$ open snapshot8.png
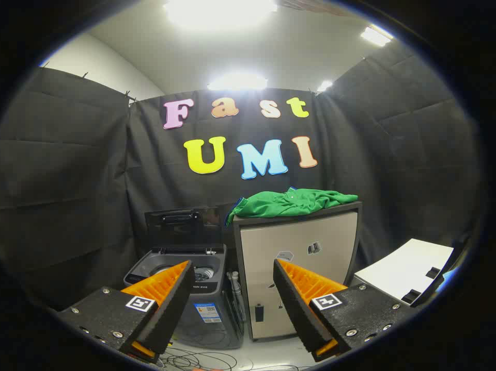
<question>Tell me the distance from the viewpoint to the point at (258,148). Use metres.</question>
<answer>1.25 metres</answer>
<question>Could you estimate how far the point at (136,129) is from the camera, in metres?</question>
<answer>1.02 metres</answer>
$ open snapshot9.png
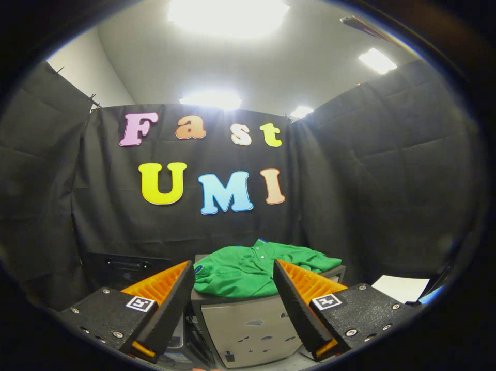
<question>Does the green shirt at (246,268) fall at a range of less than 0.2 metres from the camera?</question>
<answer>no</answer>
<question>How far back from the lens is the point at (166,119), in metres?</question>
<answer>1.06 metres</answer>
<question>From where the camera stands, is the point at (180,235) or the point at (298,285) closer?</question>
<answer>the point at (298,285)</answer>
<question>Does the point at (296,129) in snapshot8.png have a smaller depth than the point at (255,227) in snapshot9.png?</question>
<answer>no</answer>
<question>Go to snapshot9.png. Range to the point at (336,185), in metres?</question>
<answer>1.05 metres</answer>
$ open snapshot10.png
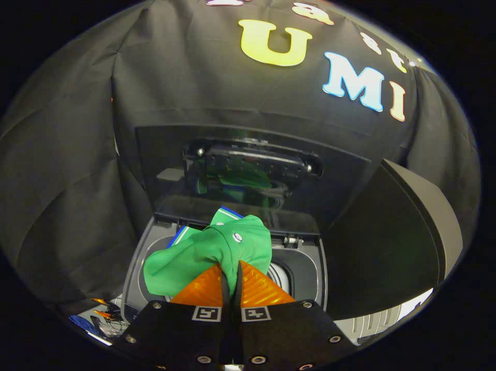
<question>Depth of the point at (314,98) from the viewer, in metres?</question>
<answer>0.61 metres</answer>
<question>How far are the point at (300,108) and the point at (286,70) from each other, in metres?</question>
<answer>0.21 metres</answer>
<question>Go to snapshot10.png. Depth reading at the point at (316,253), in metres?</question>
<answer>0.31 metres</answer>
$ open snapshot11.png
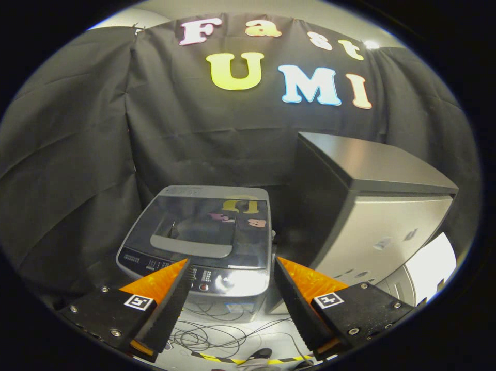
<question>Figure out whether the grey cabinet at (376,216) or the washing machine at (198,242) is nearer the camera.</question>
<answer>the grey cabinet</answer>
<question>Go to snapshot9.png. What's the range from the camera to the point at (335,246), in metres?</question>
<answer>0.94 metres</answer>
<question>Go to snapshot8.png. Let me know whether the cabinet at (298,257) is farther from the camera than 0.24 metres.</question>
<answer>yes</answer>
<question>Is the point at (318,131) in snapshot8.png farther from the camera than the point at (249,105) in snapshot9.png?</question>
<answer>no</answer>
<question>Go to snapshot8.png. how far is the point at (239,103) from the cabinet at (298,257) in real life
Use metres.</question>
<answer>1.37 metres</answer>
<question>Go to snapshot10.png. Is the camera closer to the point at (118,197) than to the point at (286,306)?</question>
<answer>no</answer>
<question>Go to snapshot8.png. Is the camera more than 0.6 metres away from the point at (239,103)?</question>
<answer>yes</answer>
